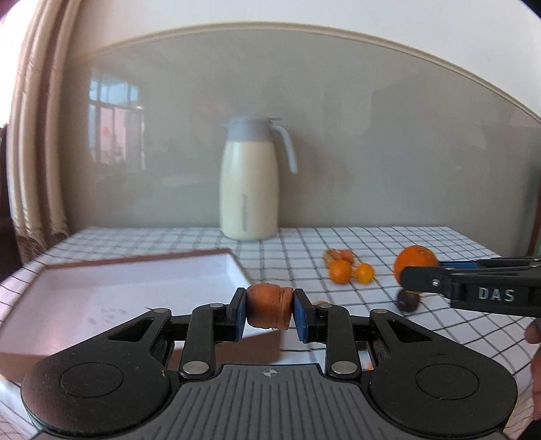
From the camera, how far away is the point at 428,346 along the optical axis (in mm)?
63

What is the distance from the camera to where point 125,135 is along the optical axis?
23.00 inches

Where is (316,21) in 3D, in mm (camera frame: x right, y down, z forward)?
(128, -595, 515)

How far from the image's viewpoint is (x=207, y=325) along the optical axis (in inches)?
3.35

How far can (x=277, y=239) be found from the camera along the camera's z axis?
0.58 meters

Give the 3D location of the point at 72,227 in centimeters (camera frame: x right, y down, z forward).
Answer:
(-64.9, -2.2, 64.3)

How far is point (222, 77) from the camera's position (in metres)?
0.56

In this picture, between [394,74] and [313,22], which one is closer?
[313,22]

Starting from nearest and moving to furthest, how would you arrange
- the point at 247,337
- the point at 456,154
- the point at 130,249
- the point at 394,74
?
the point at 247,337 < the point at 130,249 < the point at 394,74 < the point at 456,154

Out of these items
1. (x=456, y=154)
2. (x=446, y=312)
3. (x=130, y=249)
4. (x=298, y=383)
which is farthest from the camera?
(x=456, y=154)

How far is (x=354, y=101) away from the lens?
1.945ft

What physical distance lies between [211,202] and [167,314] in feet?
1.93

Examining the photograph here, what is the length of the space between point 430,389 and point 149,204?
0.72 meters

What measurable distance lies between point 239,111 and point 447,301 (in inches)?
24.27

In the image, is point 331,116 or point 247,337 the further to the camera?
point 331,116

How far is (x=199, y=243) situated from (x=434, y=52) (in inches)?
36.59

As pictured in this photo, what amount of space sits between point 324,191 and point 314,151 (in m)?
0.11

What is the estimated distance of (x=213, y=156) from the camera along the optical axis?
2.036 ft

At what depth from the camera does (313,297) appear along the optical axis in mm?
360

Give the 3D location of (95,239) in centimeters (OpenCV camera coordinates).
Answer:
(-45.1, 1.2, 54.0)

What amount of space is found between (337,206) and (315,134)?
8.05 inches

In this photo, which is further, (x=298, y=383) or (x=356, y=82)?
(x=356, y=82)

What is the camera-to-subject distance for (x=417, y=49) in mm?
534
